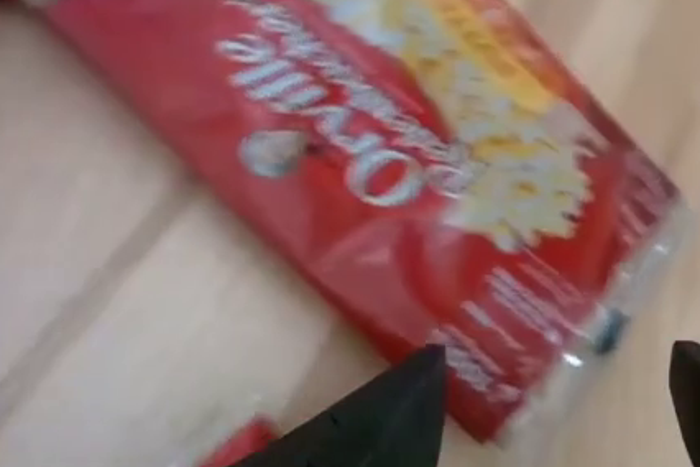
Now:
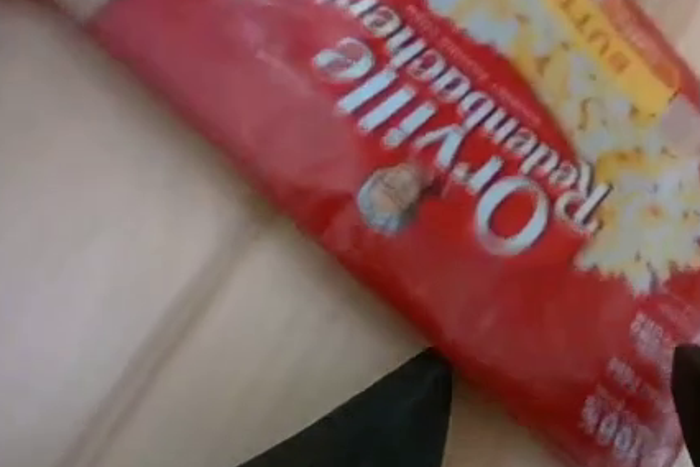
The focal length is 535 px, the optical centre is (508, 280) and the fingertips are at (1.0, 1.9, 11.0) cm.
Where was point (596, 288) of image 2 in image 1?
[462, 243]
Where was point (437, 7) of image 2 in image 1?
[335, 17]
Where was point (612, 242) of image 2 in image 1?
[481, 207]
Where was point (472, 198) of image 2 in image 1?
[350, 160]
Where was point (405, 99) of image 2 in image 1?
[295, 81]
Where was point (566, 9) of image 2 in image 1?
[457, 26]
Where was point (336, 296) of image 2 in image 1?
[227, 239]
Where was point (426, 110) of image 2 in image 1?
[314, 91]
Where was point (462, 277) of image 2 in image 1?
[337, 216]
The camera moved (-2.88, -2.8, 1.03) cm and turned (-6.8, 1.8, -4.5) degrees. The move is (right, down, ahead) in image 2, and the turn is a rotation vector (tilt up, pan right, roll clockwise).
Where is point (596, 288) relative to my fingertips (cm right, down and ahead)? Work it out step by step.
In image 1: (462, 243)
Lens distortion: small
Without the rotation = (462, 243) rotated by (6.8, -1.8, 4.5) degrees = (450, 174)
Parallax in x = 450 - 596 = -146 px
Pixels from centre = 450 - 508 = -58 px
Depth = (focal length * move right - pixels from centre * move ahead) / parallax = (535 * (-2.88) - (-58) * 1.03) / (-146) = (-1540.8 - (-59.74)) / (-146) = -1481.06 / (-146) = 10.1 cm
Right of the camera = (x - centre x) * depth / focal length = (596 - 508) * 10.1 / 535 = 1.7 cm
Down from the camera = (y - centre y) * depth / focal length = (288 - 280) * 10.1 / 535 = 0.2 cm
From the fingertips = (right, down, depth) - fingertips = (1.7, 0.2, 10.1) - (1.0, 1.9, 11.0) = (0.7, -1.7, -0.9) cm
Between the fingers? no
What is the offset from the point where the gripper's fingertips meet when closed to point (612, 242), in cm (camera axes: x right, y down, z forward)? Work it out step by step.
In image 1: (481, 207)
Lens distortion: small
Without the rotation = (481, 207) rotated by (6.8, -1.8, 4.5) degrees = (472, 138)
Parallax in x = 472 - 612 = -140 px
Pixels from centre = 472 - 508 = -36 px
Depth = (focal length * move right - pixels from centre * move ahead) / parallax = (535 * (-2.88) - (-36) * 1.03) / (-140) = (-1540.8 - (-37.08)) / (-140) = -1503.72 / (-140) = 10.7 cm
Right of the camera = (x - centre x) * depth / focal length = (612 - 508) * 10.7 / 535 = 2.1 cm
Down from the camera = (y - centre y) * depth / focal length = (242 - 280) * 10.7 / 535 = -0.8 cm
From the fingertips = (right, down, depth) - fingertips = (2.1, -0.8, 10.7) - (1.0, 1.9, 11.0) = (1.1, -2.7, -0.3) cm
Between the fingers? no
